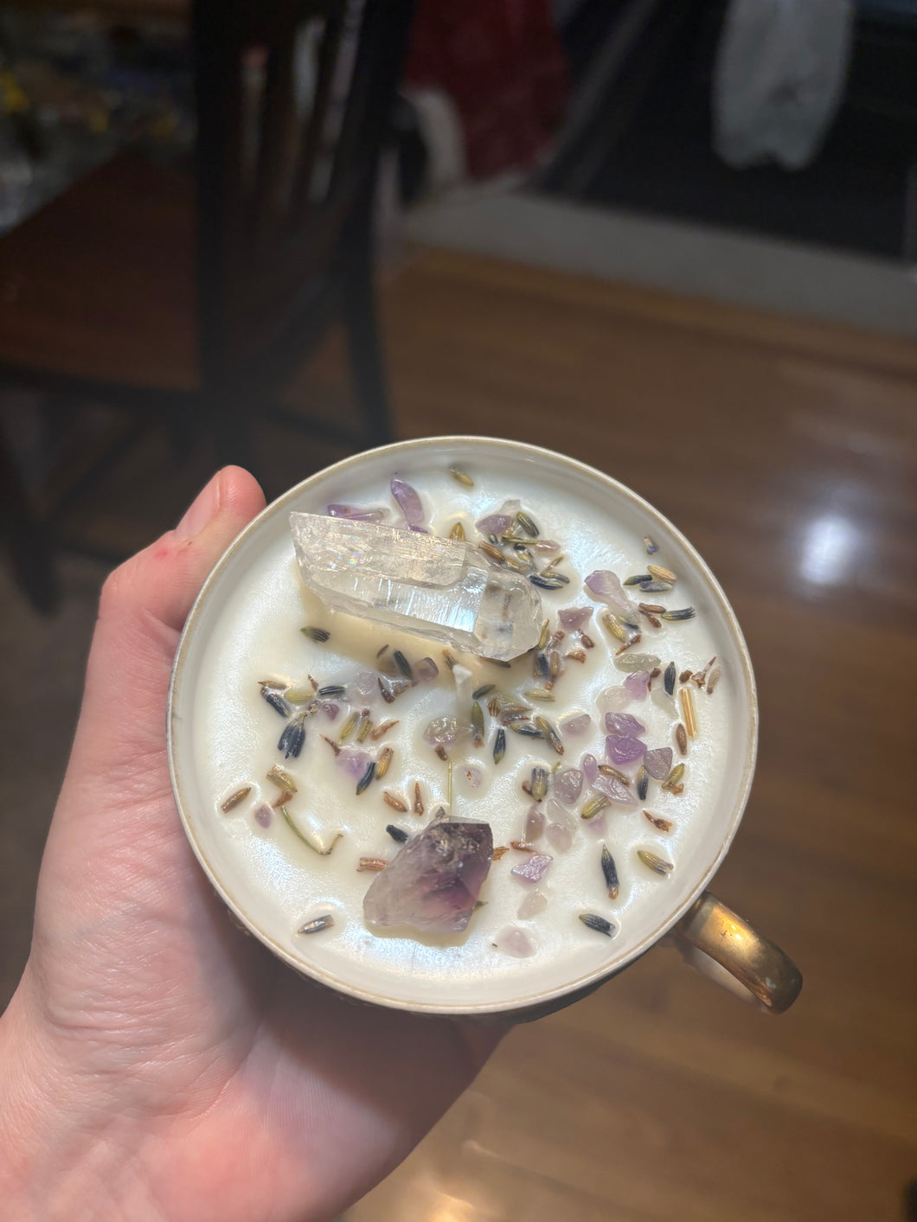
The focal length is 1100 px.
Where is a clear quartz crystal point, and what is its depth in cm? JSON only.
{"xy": [417, 585], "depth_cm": 17.9}
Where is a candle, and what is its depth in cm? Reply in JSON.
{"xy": [485, 759], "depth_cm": 18.1}
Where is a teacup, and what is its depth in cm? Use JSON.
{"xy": [306, 881], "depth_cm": 17.4}
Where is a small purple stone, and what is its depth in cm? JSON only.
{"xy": [433, 879], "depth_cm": 16.5}
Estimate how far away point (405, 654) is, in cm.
18.8
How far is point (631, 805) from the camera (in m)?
0.18
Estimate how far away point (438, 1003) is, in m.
0.16
